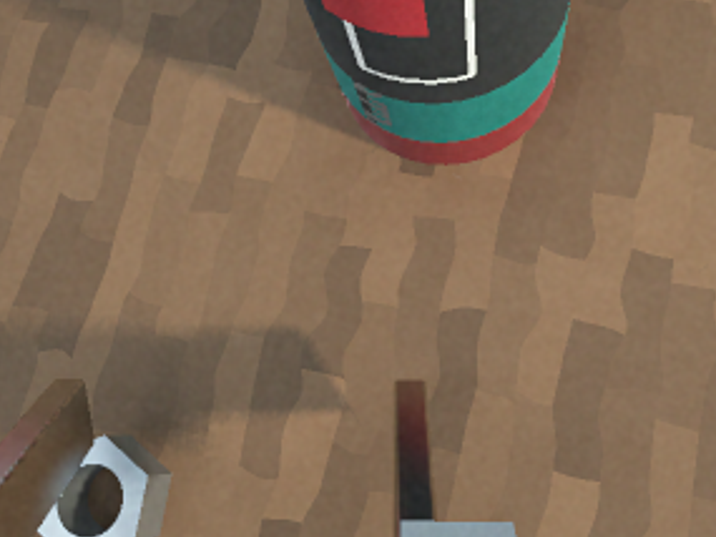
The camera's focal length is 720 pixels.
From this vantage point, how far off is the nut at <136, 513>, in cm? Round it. Looks like 17 centimetres.
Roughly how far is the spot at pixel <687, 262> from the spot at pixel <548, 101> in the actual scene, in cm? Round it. Around 5 centimetres, point to point.
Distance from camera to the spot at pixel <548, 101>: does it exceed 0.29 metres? No.
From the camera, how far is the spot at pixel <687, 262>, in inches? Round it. That's 7 inches.
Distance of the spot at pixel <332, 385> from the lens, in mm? It's roughly 181 millimetres from the lens.
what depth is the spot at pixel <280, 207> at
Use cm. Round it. Around 19 centimetres.
